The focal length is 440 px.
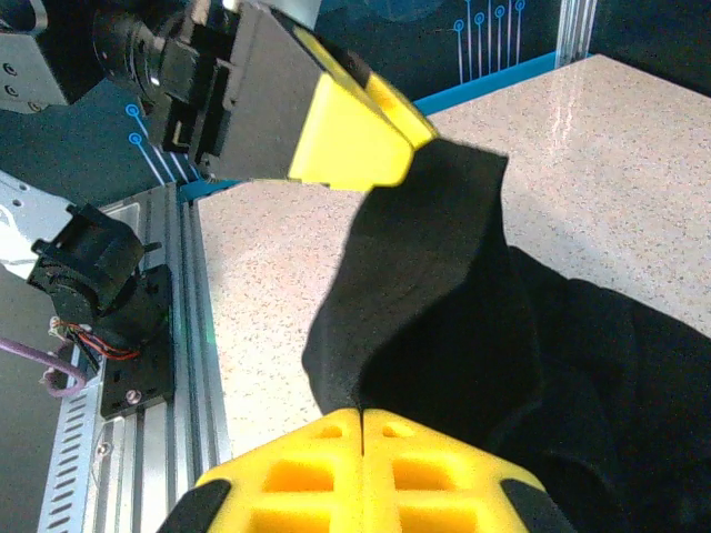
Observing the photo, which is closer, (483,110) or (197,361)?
(197,361)

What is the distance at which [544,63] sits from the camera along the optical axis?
77.4cm

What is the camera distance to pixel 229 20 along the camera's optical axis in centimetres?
16.1

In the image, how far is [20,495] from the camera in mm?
379

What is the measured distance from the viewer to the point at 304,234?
1.791 ft

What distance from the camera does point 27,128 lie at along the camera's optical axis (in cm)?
59.1

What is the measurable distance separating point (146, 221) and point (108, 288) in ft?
0.94

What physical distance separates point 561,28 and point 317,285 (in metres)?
0.65

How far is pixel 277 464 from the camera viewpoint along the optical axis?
7.0cm

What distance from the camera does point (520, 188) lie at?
52.6 centimetres

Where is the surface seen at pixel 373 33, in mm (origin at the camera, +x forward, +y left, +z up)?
(662, -26, 363)

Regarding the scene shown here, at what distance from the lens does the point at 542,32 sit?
0.75 meters

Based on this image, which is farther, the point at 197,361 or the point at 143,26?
the point at 197,361

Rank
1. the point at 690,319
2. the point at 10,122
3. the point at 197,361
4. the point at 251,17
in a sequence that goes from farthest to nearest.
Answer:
1. the point at 10,122
2. the point at 197,361
3. the point at 690,319
4. the point at 251,17

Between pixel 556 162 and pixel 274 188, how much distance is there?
0.38 m

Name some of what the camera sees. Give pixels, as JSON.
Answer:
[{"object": "t-shirt", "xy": [478, 333]}]

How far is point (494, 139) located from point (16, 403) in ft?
2.16

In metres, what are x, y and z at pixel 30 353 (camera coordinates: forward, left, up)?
(0.310, 0.236, -0.060)
